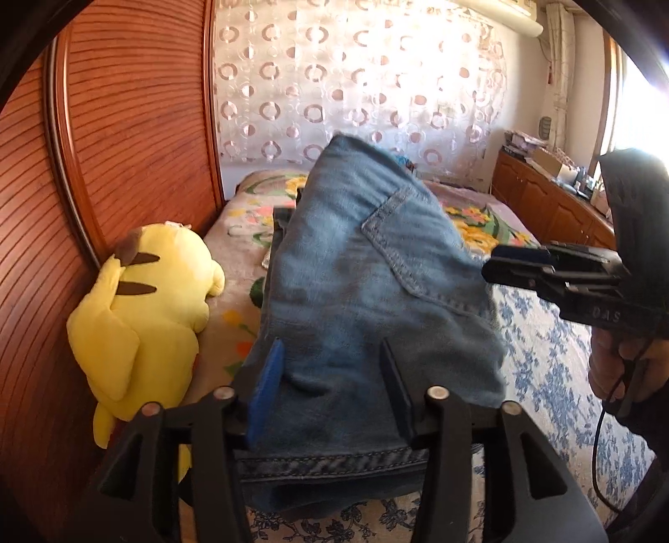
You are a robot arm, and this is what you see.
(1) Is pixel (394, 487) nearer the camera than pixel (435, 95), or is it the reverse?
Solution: pixel (394, 487)
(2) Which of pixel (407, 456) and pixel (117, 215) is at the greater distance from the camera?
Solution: pixel (117, 215)
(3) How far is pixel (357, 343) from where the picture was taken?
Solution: 4.9 inches
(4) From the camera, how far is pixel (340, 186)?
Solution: 7.6 inches
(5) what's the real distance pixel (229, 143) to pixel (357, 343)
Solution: 79.7 inches
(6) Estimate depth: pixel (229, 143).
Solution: 65.3 inches
